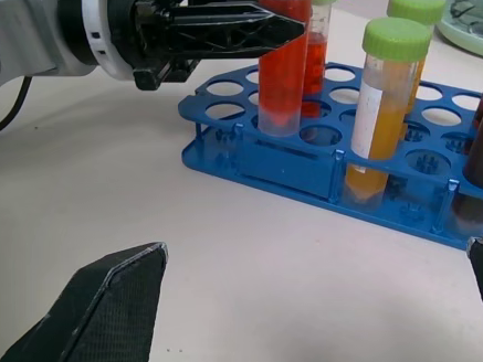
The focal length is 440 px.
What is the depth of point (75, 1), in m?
0.237
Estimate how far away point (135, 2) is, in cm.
22.3
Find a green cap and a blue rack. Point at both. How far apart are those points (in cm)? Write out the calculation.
Green cap: pixel (392, 40), depth ≈ 21.7 cm
Blue rack: pixel (300, 167), depth ≈ 28.1 cm
Offset in the image plane ≈ 7.0 cm
Depth offset = 28.1 − 21.7 = 6.4 cm
Distance = √(offset in the image plane² + depth offset²) = √(7.0² + 6.4²) = 9.5 cm
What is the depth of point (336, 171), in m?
0.276
